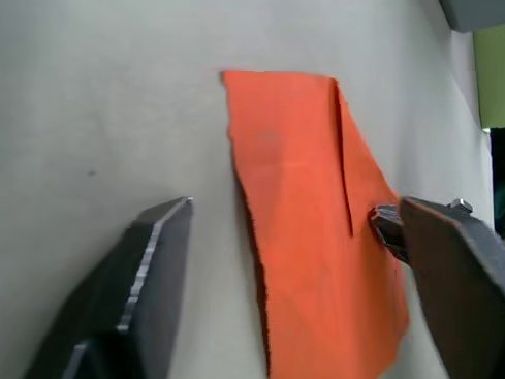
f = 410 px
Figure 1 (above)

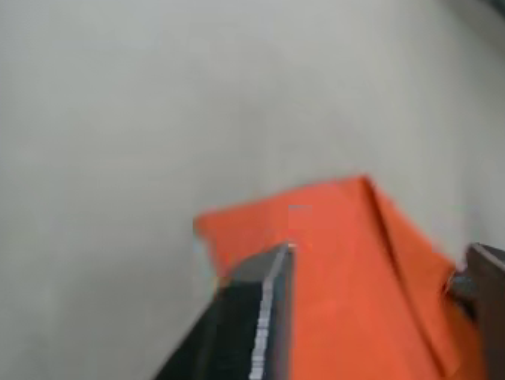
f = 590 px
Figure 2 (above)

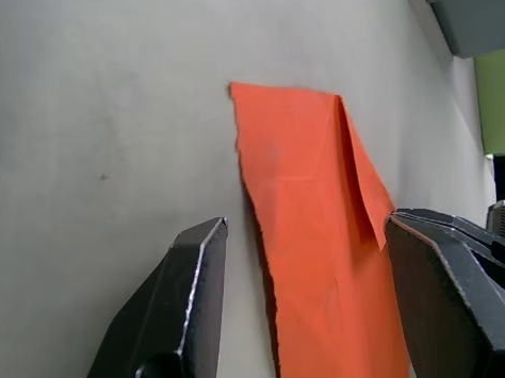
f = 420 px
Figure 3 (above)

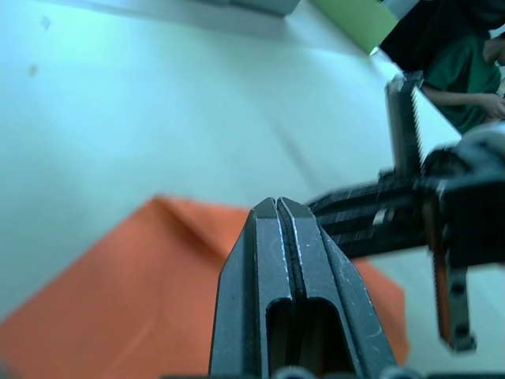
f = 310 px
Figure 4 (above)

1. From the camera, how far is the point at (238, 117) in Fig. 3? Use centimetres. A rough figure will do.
I'd say 13 centimetres.
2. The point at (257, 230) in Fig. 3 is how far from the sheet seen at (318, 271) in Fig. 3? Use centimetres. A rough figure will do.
Approximately 3 centimetres.
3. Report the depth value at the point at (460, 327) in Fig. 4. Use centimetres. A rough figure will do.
Roughly 13 centimetres from the viewpoint.
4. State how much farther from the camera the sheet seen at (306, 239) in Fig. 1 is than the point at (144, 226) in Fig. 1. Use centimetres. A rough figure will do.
It's 7 centimetres deeper.
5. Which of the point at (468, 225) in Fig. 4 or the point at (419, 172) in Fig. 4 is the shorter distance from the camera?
Going with the point at (468, 225) in Fig. 4.
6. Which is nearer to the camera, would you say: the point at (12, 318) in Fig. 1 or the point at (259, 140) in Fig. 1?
The point at (12, 318) in Fig. 1 is closest.
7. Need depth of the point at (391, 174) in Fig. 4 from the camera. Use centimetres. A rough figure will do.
I'd say 17 centimetres.
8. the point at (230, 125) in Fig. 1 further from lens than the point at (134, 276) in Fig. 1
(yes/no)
yes
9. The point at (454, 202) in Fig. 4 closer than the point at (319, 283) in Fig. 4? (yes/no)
no
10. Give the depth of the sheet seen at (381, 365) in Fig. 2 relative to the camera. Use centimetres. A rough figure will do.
Close to 16 centimetres.
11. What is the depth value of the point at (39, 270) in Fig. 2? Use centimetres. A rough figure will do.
11 centimetres.
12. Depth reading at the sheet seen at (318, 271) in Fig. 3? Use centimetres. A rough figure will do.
Roughly 15 centimetres from the viewpoint.
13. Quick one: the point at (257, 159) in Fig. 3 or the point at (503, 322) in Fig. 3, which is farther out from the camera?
The point at (257, 159) in Fig. 3, by depth.
